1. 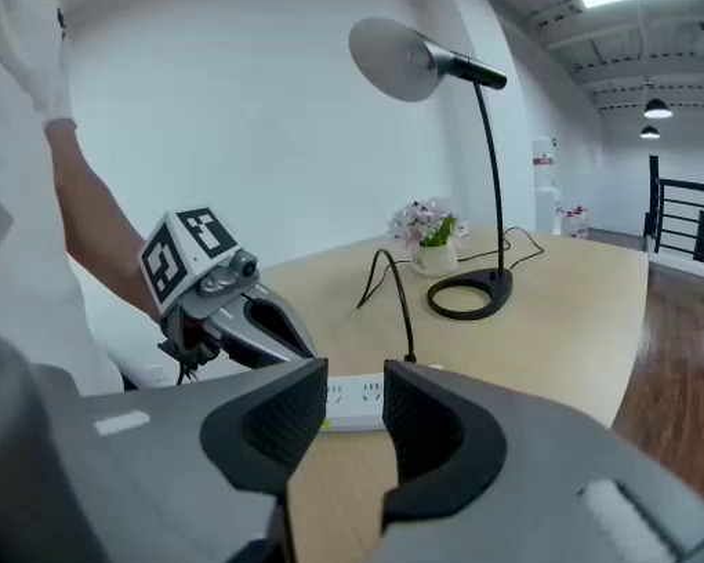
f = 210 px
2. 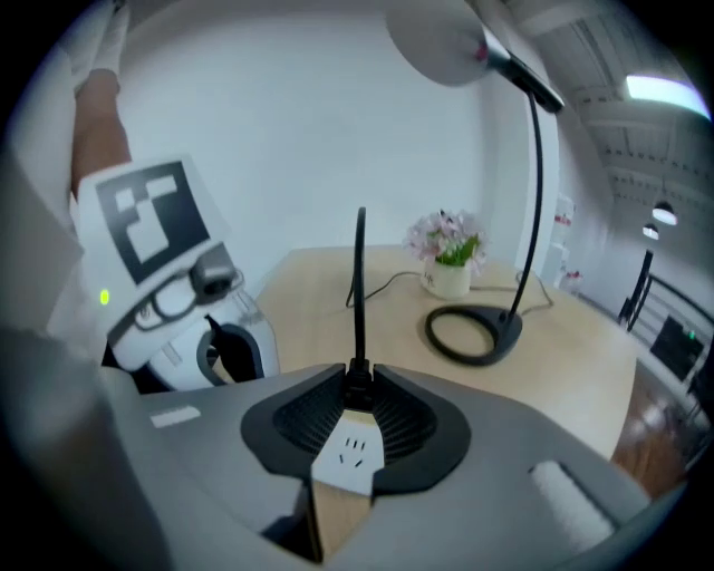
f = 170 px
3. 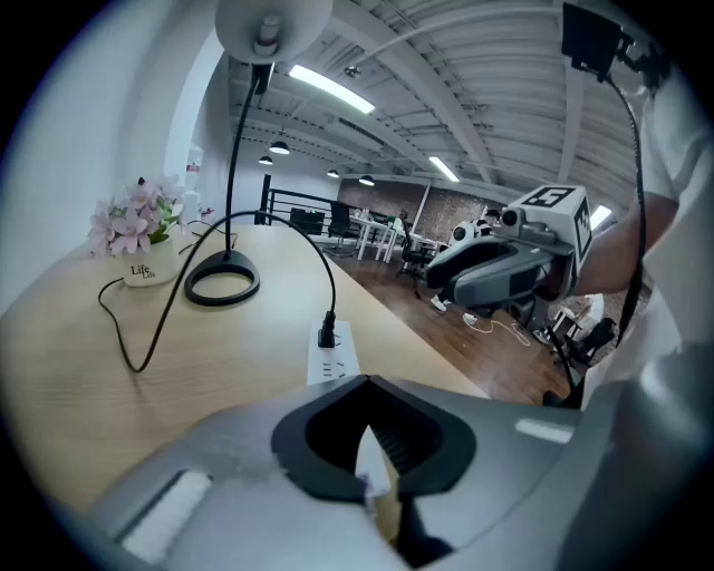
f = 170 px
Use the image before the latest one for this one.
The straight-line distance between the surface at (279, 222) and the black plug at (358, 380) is 86.8 cm.
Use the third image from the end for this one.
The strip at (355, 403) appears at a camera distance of 20.8 cm.
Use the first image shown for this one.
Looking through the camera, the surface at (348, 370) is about 29.4 cm away.
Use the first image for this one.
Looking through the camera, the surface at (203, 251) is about 14.9 cm away.
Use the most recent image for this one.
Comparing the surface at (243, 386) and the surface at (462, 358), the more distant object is the surface at (462, 358).
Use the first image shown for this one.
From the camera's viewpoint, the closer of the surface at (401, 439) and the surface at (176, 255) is the surface at (401, 439).
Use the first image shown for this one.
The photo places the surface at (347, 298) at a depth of 50.8 cm.
